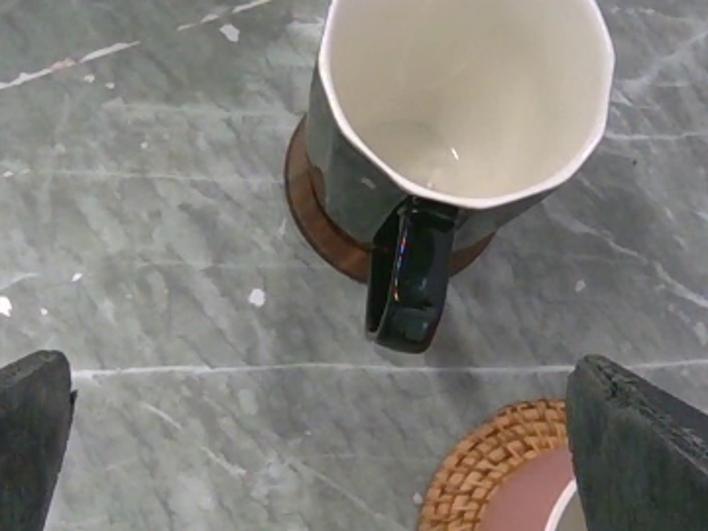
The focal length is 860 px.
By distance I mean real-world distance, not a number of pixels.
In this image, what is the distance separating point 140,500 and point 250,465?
0.042m

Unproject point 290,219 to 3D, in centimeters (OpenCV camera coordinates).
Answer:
(-2.6, -1.8, 34.0)

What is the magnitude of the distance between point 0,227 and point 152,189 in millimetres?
59

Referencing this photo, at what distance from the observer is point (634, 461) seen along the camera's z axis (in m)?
0.113

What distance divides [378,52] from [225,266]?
0.108 meters

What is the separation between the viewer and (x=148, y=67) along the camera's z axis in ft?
1.137

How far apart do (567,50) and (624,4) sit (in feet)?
0.491

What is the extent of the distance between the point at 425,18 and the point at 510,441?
16.1cm

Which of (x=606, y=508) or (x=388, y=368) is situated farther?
(x=388, y=368)

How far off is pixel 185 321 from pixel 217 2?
0.443 ft

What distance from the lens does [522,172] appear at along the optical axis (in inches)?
10.86

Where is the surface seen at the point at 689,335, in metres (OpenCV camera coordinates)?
(0.138, 0.029, 0.350)

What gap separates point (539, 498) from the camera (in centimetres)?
24.3

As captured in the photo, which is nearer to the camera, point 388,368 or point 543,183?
point 543,183

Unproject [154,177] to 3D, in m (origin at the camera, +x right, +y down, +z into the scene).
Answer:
(-0.079, -0.035, 0.337)

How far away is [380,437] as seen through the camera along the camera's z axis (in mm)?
325

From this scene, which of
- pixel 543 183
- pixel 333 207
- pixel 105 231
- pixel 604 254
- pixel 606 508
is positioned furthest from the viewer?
pixel 604 254

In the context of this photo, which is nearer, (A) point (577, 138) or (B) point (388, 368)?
(A) point (577, 138)

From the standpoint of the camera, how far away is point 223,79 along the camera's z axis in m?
0.350

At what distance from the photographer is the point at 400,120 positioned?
0.347m

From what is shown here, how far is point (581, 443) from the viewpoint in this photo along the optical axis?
14.0 centimetres

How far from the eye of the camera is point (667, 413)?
10.9 centimetres

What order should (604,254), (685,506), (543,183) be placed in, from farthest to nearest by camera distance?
(604,254)
(543,183)
(685,506)
